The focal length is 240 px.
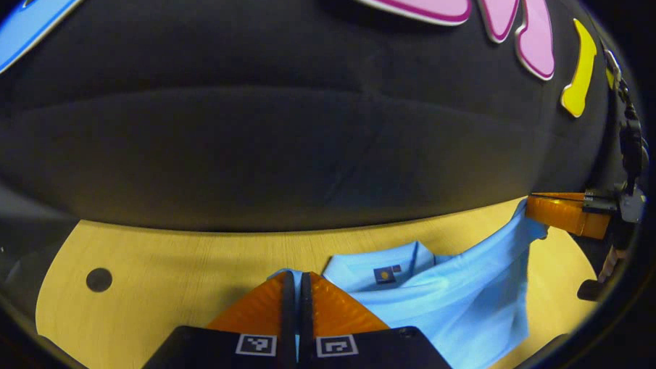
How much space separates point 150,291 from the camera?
0.215m

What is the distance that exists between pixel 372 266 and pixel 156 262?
31.1 centimetres

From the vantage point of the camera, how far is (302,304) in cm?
10.0

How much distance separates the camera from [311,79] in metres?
0.129

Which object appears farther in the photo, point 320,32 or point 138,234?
point 138,234

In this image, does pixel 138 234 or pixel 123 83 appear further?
pixel 138 234

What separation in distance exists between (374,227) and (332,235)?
0.235 ft

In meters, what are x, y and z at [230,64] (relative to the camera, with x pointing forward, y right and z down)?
(0.109, -0.055, -0.077)

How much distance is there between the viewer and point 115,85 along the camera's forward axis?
0.297ft

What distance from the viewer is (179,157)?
0.155m

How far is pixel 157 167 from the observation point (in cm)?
15.9

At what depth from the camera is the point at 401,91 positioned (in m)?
0.147

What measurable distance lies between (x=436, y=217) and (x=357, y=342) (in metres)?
0.383

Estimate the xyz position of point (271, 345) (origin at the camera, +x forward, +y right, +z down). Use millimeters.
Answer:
(58, -17, 61)

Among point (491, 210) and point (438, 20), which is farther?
point (491, 210)

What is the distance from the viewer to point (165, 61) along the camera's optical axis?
9.4 centimetres

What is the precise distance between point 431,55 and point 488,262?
24.6cm

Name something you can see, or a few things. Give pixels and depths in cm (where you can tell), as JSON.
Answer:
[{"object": "light-blue shirt", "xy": [460, 310]}, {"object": "wooden bench", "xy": [177, 274], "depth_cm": 25.1}]
